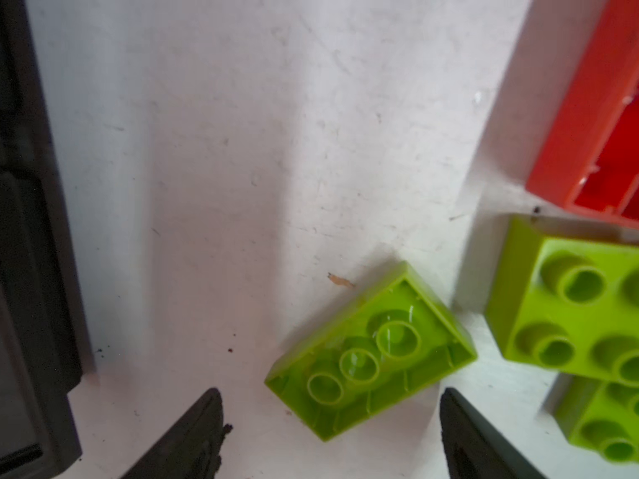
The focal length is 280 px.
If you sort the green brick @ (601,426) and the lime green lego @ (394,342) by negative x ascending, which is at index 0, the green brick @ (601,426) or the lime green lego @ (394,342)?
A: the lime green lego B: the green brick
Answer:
B
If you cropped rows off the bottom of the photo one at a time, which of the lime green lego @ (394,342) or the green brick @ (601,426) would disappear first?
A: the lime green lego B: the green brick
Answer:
B
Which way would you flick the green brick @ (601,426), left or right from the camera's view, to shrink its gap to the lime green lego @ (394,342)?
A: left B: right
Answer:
A
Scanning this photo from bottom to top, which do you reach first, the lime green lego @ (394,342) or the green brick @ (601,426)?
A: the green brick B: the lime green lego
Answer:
A
